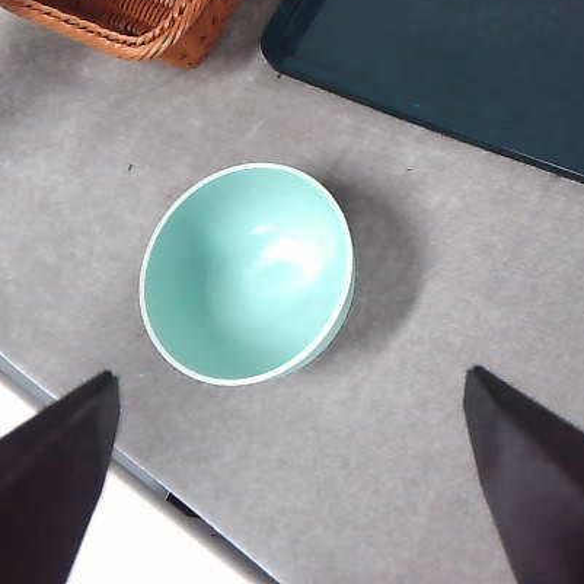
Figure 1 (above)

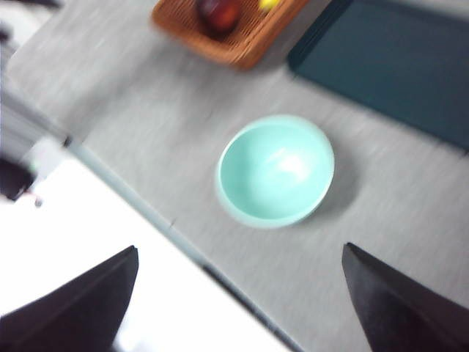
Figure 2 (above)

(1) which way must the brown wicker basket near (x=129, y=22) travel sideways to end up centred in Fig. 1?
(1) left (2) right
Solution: 2
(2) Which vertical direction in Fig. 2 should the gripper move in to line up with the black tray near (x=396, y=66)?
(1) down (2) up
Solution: 2
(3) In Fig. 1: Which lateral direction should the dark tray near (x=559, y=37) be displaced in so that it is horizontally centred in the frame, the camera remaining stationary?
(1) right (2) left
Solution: 2
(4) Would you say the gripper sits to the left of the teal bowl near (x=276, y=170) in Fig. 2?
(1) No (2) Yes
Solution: 2
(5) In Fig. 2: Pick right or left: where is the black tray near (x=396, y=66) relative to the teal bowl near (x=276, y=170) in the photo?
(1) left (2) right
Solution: 2
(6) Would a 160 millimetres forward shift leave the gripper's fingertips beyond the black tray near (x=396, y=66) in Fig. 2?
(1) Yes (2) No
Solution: 2
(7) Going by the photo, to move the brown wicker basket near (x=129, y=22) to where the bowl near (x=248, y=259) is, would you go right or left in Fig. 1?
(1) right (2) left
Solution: 1
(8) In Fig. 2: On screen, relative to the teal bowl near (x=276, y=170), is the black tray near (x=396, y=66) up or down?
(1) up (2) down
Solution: 1
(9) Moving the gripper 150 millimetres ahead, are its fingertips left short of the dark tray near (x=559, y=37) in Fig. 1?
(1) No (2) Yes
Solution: 2
